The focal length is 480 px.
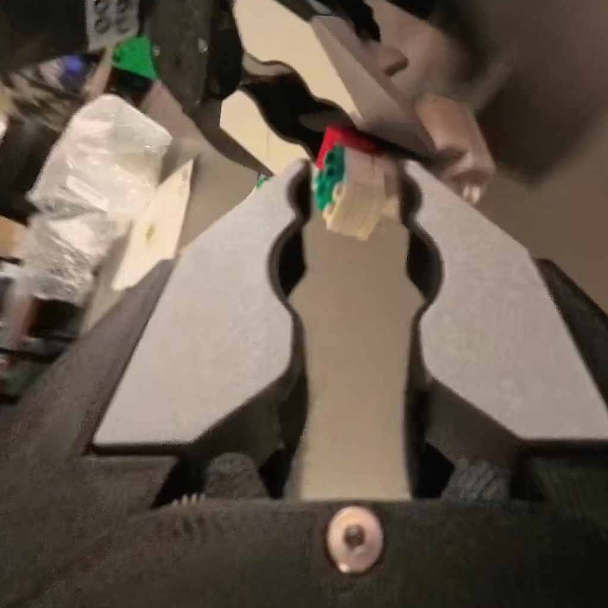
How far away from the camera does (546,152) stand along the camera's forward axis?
0.555 feet

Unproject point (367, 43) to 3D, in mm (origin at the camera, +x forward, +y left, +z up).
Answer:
(186, -27, 112)

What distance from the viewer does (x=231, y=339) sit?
8.2cm

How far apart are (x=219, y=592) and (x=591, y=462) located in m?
0.046

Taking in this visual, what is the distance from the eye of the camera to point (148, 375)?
78mm

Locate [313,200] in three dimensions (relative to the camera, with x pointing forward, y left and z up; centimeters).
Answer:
(29.5, -0.7, 6.7)

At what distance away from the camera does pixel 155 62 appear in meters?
0.228

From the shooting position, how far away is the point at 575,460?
63 millimetres

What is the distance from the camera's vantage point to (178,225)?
504 millimetres

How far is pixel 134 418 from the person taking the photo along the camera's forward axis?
7.3 cm

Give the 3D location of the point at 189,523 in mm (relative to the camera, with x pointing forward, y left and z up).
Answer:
(58, 12, -22)

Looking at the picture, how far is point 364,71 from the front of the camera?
15.0 cm

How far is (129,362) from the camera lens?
8.0 cm
